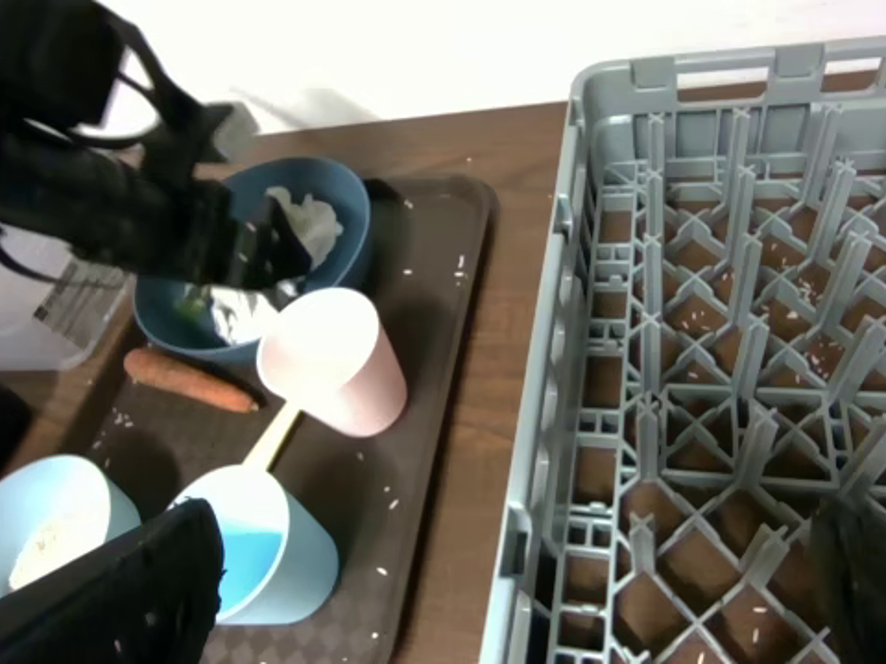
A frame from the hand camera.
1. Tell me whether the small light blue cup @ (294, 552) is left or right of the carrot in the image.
right
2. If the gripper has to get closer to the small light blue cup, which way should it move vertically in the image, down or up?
down
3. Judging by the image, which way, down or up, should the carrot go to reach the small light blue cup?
down
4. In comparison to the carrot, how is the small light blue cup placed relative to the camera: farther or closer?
closer
